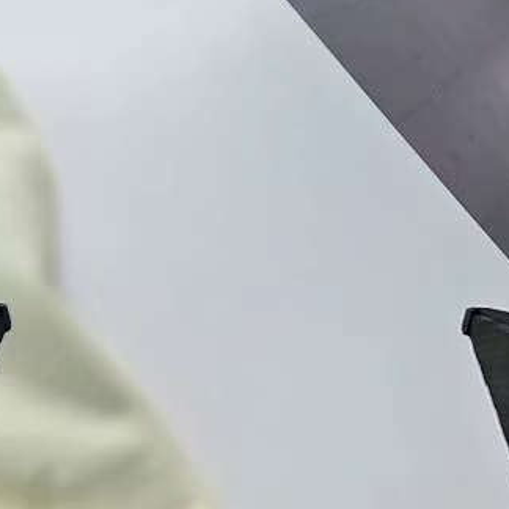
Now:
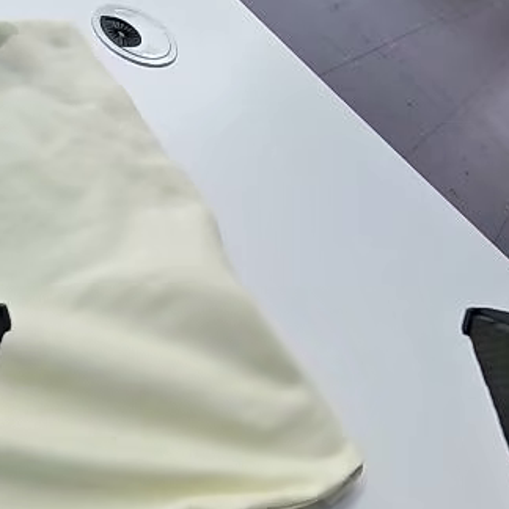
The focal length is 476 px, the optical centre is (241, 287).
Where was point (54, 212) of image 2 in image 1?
out of view
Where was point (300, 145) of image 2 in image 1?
[217, 66]
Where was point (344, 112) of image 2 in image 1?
[292, 31]
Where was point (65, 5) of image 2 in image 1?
out of view
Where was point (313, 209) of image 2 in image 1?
[218, 155]
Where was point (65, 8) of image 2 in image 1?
out of view
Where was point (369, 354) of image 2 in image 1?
[263, 361]
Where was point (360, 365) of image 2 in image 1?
[244, 378]
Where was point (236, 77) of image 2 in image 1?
out of view
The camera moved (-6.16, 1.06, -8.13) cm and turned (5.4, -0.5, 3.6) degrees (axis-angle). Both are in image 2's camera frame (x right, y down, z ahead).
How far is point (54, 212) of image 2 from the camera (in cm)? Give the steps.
Same point in image 1: out of view, so can't triangulate
Estimated depth ≈ 23.1 cm
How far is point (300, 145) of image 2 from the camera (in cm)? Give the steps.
Same point in image 1: (217, 66)
Lens distortion: small
Corrected for the turn = (217, 66) rotated by (-5.4, 0.5, -3.6) degrees = (210, 120)
Parallax in x = 210 − 300 = -90 px
Pixels from centre = 210 − 241 = -31 px
Depth = (focal length × move right − pixels from centre × move ahead) / parallax = (476 × (-6.16) − (-31) × (-8.13)) / (-90) = (-2932.16 − 252.03) / (-90) = -3184.19 / (-90) = 35.4 cm
